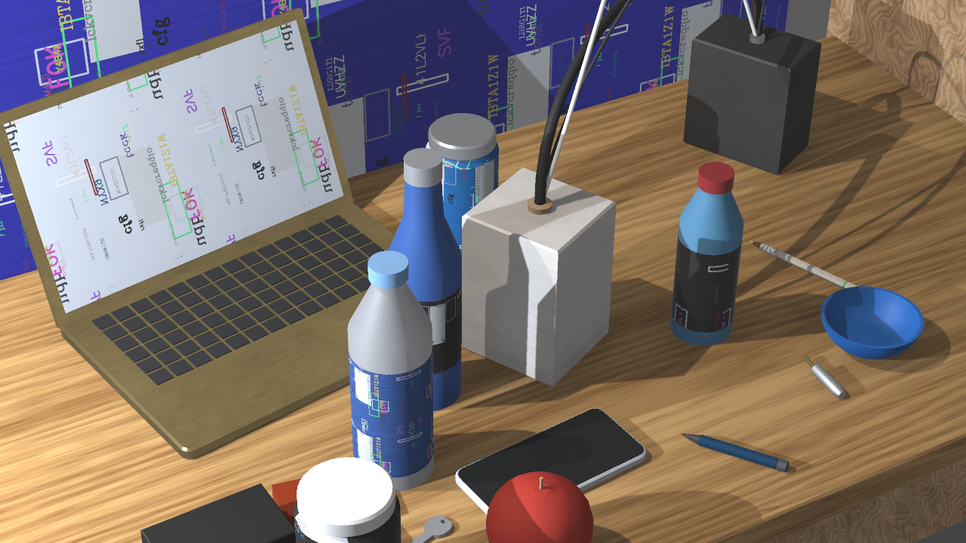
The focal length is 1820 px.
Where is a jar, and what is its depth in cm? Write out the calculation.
Pixel: (347, 504)
Endpoints: (297, 500), (398, 500)
Apparent size = 398 - 297 = 101 px
Physical size ≈ 7.0 cm
Depth = focal length · physical size / apparent size = 1820 · 7.0 / 101 = 126.1 cm
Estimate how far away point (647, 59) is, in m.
2.06
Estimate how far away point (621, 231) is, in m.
1.73
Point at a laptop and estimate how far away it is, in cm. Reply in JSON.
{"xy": [198, 230], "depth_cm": 164.8}
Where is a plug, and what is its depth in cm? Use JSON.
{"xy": [826, 378], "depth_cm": 153.8}
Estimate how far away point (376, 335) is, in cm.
135.1
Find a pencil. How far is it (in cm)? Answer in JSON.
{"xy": [803, 265], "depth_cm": 167.4}
